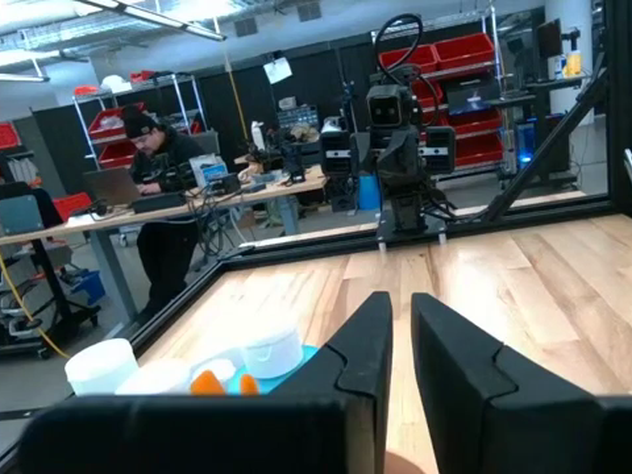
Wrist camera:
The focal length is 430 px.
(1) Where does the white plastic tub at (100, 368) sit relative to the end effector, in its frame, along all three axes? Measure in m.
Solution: 0.130 left, 0.065 down and 0.065 forward
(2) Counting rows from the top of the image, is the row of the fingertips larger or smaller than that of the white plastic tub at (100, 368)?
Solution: smaller
